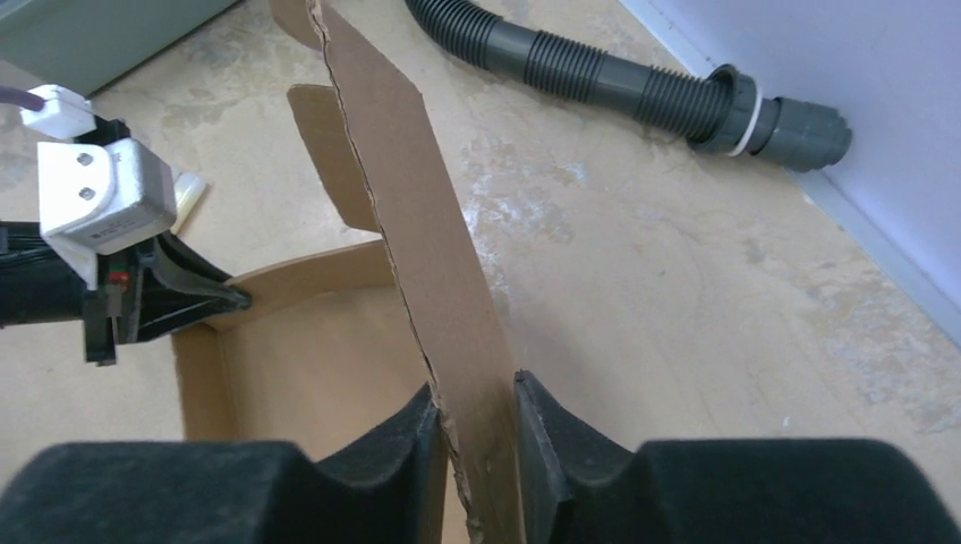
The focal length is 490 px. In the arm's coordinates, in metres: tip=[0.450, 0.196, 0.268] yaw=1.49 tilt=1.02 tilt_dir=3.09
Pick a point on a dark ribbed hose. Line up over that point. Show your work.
Dark ribbed hose: pixel (702, 108)
Spot straight below the gripper: (483, 366)
Gap right in the image ≈ 0.161 m
Gap up in the image ≈ 0.207 m
Image right, in the arm's axes = (cos(yaw), sin(yaw)) = (cos(1.49), sin(1.49)) = (0.081, 0.997)
Image up, in the arm's axes = (-sin(yaw), cos(yaw)) = (-0.997, 0.081)
Move = gap right · image right + gap up · image up = 0.161 · (0.081, 0.997) + 0.207 · (-0.997, 0.081) = (-0.193, 0.177) m
Target = tip + move = (0.450, 0.196) + (-0.193, 0.177) = (0.257, 0.373) m
Distance to move = √((-0.193)² + 0.177²) = 0.262 m
Lined up to begin with (within 0.02 m)? 0.262 ≥ 0.02, so no
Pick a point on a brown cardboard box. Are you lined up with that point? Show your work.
Brown cardboard box: pixel (368, 323)
Spot straight below the gripper: (483, 366)
Gap right in the image ≈ -0.108 m
Gap up in the image ≈ 0.042 m
Image right, in the arm's axes = (cos(yaw), sin(yaw)) = (cos(1.49), sin(1.49)) = (0.081, 0.997)
Image up, in the arm's axes = (-sin(yaw), cos(yaw)) = (-0.997, 0.081)
Move = gap right · image right + gap up · image up = -0.108 · (0.081, 0.997) + 0.042 · (-0.997, 0.081) = (-0.051, -0.104) m
Target = tip + move = (0.450, 0.196) + (-0.051, -0.104) = (0.399, 0.092) m
Distance to move = √((-0.051)² + (-0.104)²) = 0.116 m
Lined up (within 0.02 m)? 0.116 ≥ 0.02, so no
